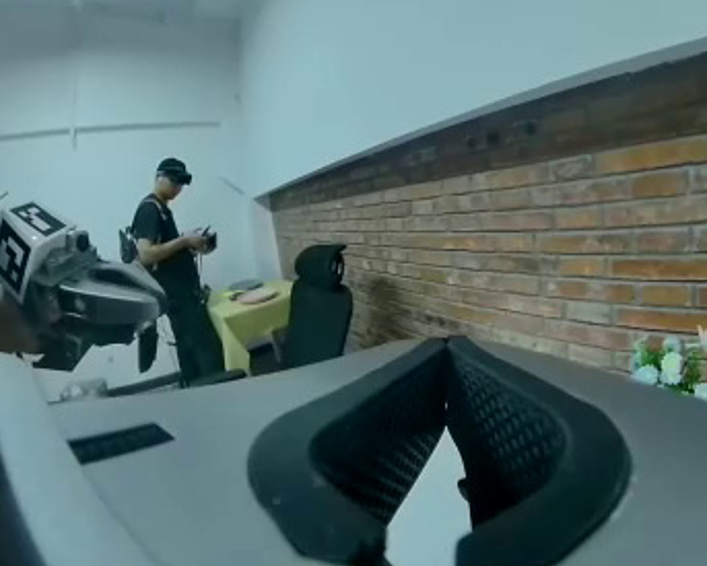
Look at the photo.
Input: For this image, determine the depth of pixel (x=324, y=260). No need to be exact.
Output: The depth is 1.2m.
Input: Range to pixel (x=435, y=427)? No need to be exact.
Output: Pixel (x=435, y=427) sits about 0.1m away.
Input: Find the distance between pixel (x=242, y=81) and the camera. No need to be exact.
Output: It's roughly 2.5m from the lens.
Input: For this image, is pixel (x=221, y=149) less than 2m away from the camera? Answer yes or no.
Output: No.
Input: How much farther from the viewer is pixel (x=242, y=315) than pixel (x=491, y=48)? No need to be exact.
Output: Pixel (x=242, y=315) is farther by 1.4m.
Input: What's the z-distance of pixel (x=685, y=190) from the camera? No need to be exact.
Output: Pixel (x=685, y=190) sits about 0.3m away.
